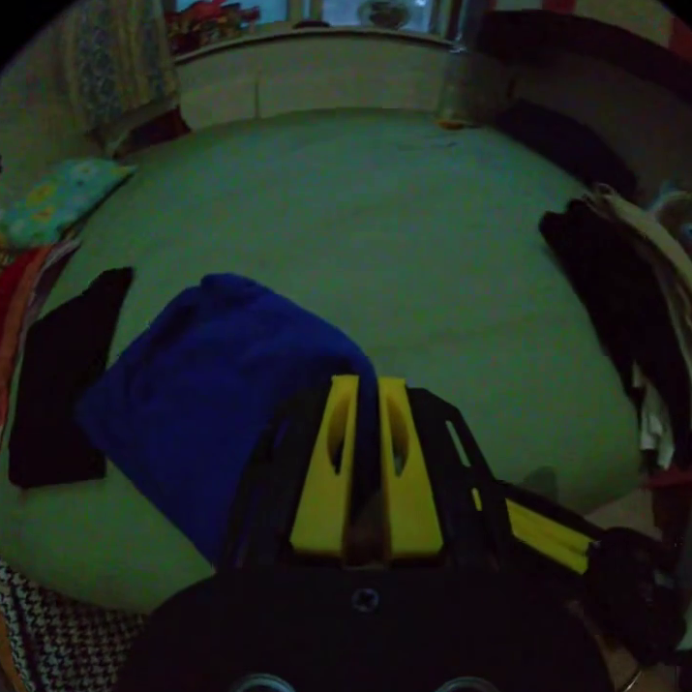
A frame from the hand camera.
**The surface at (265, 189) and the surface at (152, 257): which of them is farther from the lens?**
surface at (265, 189)

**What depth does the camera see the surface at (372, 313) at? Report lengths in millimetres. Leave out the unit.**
479

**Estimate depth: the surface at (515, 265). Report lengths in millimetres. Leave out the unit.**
570

